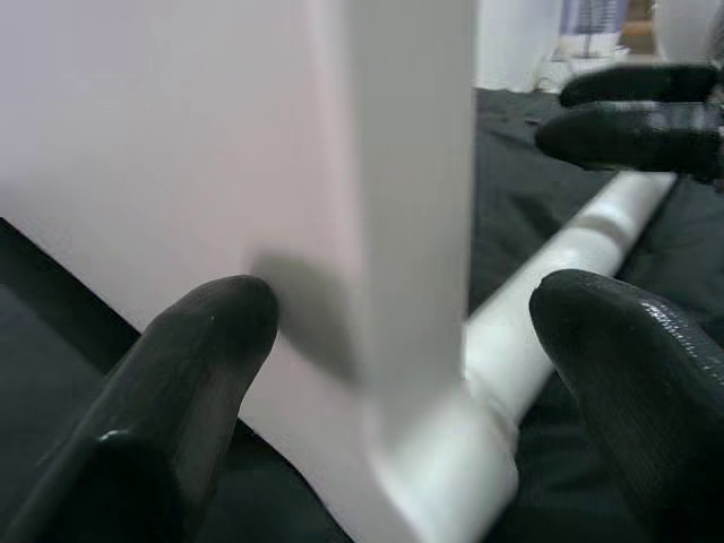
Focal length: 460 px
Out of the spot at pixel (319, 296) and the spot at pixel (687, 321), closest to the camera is the spot at pixel (687, 321).
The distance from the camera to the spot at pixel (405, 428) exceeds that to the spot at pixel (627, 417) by 4.6 centimetres.
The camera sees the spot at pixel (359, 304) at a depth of 8.8 centimetres.
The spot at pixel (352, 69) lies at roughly 6.4 centimetres from the camera.
